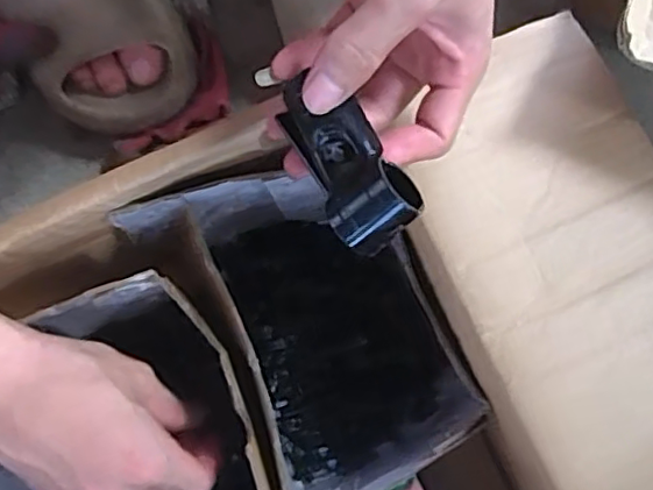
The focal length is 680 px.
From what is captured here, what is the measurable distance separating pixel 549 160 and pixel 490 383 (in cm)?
12.2

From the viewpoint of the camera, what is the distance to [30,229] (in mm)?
369

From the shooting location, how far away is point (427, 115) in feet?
1.045

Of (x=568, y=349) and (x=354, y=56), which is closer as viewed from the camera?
(x=354, y=56)

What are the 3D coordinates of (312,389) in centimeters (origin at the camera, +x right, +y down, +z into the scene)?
(-0.9, 9.3, 43.8)

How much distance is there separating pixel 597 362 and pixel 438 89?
15.6 centimetres

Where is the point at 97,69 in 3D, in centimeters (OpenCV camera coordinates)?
(-15.7, -12.1, 49.2)

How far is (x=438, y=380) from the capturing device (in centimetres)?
45.1

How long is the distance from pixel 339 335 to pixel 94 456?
160mm

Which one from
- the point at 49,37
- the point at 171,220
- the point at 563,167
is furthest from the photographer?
the point at 49,37

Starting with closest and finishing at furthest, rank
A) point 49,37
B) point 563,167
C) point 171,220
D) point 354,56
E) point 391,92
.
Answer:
point 354,56
point 391,92
point 563,167
point 171,220
point 49,37

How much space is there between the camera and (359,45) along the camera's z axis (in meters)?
0.276

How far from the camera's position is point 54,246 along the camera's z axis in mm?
396

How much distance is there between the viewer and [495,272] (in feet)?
1.124

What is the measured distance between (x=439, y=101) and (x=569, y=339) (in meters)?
0.135

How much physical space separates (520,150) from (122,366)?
0.794 ft

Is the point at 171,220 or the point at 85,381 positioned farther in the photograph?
the point at 171,220

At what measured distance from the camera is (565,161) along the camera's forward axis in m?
0.357

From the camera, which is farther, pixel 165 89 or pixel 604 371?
pixel 165 89

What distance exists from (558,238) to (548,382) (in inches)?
2.96

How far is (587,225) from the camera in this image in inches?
13.78

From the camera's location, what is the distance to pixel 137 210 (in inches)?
15.22

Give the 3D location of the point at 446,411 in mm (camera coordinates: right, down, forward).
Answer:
(81, 112, 452)
